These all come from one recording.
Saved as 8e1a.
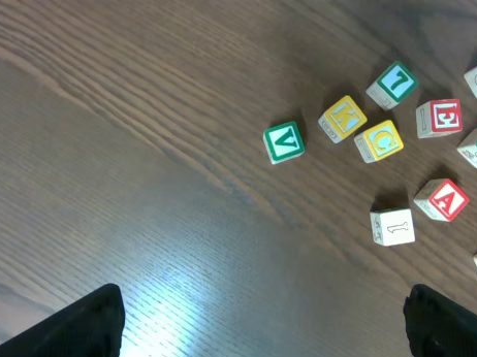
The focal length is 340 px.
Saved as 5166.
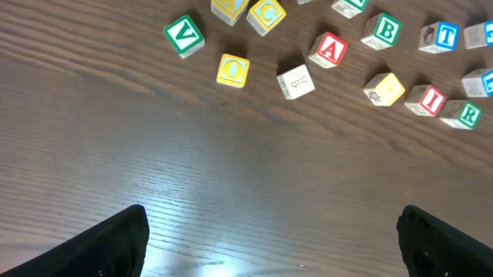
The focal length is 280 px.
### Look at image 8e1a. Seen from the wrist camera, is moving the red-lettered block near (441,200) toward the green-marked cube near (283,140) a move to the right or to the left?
Left

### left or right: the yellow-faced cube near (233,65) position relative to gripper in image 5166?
Left

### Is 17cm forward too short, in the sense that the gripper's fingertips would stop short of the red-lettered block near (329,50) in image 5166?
Yep

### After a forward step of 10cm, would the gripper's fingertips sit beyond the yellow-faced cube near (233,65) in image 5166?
Nope

